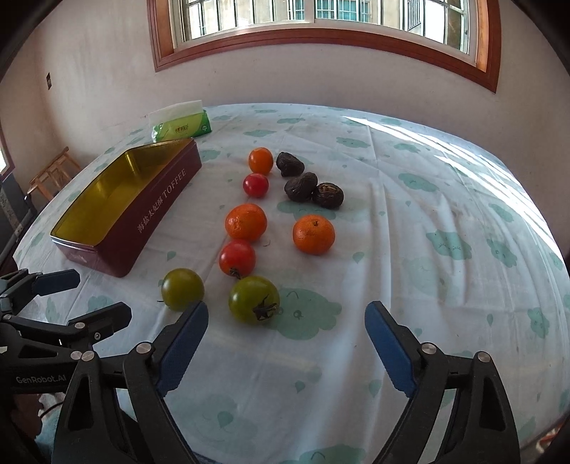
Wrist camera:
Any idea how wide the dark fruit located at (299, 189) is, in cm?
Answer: 3.7 cm
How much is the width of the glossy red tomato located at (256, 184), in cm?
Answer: 3.1 cm
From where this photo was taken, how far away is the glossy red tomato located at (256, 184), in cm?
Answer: 24.7 cm
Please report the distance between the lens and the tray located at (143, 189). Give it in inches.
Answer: 8.1 in
